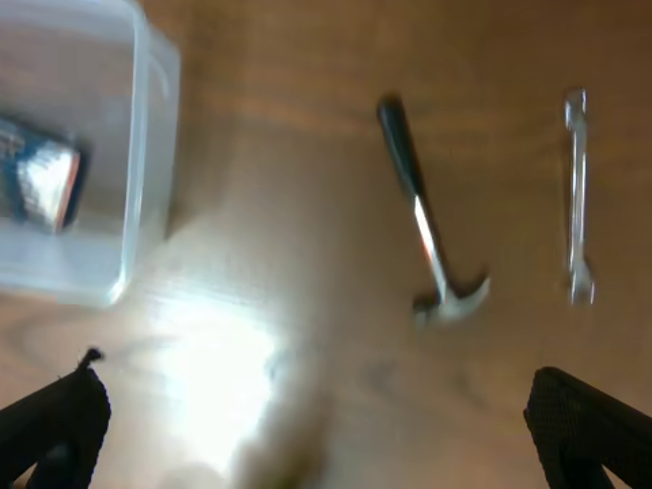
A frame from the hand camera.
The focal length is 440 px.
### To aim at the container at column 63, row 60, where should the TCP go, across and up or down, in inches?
8 inches to the left and 2 inches up

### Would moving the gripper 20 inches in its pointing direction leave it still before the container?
no

